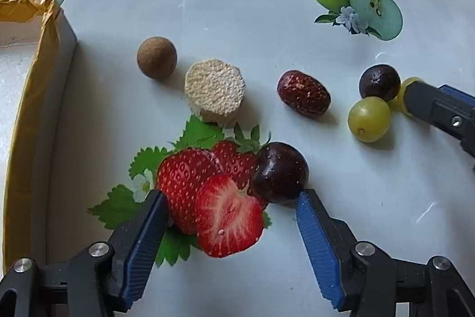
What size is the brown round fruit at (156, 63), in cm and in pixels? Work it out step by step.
Actual size ≈ 2.2 cm
Edges: (156, 36), (156, 80)
Apparent size = 80 - 36 = 44 px
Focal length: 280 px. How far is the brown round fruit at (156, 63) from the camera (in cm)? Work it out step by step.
Distance from the camera = focal length * actual size / apparent size = 280 * 2.2 / 44 = 14.0 cm
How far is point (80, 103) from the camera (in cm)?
13.5
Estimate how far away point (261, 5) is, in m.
0.16
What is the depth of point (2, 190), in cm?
11.1
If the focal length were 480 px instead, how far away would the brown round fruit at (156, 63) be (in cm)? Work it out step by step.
Distance from the camera = focal length * actual size / apparent size = 480 * 2.2 / 44 = 24.0 cm
